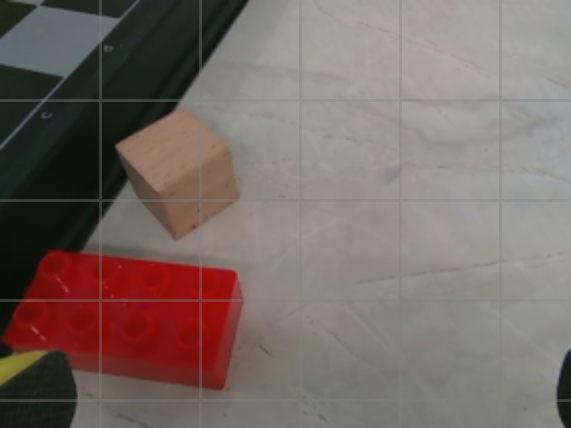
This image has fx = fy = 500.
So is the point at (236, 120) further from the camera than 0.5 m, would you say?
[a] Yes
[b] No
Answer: [b] No
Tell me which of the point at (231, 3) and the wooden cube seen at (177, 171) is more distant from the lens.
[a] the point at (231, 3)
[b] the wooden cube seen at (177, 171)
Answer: [a] the point at (231, 3)
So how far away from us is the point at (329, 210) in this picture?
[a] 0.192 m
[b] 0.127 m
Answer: [a] 0.192 m
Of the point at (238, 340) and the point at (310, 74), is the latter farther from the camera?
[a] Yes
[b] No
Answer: [a] Yes
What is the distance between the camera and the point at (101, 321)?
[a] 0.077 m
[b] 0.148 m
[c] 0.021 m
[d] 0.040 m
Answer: [b] 0.148 m
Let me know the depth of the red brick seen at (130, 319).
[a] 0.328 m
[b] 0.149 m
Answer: [b] 0.149 m
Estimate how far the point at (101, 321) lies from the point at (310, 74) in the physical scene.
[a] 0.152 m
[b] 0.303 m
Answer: [a] 0.152 m
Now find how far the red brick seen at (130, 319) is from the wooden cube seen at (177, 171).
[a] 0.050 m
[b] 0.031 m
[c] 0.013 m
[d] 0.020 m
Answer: [a] 0.050 m
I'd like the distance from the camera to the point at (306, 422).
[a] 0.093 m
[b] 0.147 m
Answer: [b] 0.147 m
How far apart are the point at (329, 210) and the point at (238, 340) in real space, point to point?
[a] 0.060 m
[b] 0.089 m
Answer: [a] 0.060 m
